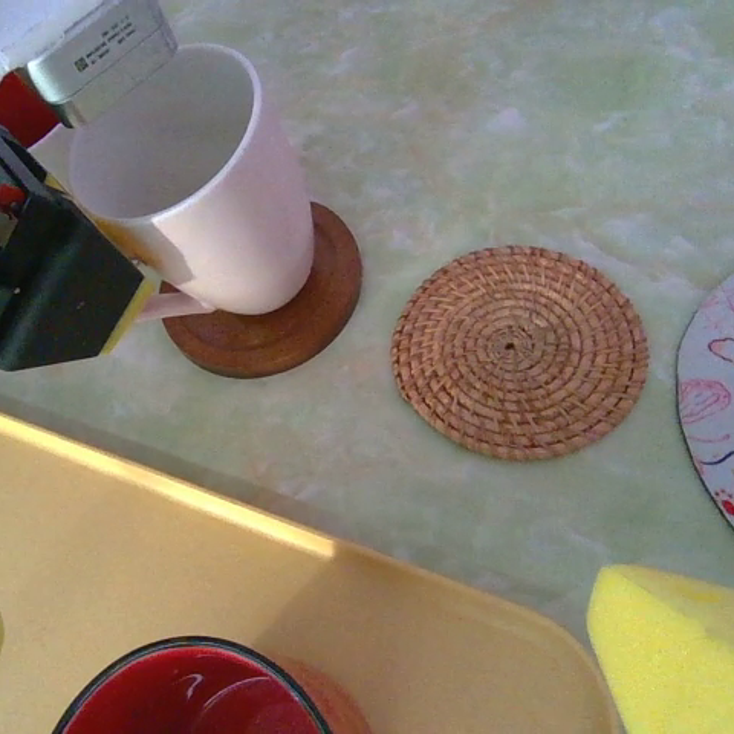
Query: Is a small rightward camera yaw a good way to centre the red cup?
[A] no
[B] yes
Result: A
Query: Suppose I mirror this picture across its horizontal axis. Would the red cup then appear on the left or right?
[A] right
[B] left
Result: B
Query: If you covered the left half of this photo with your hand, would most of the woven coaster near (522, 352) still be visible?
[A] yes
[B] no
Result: A
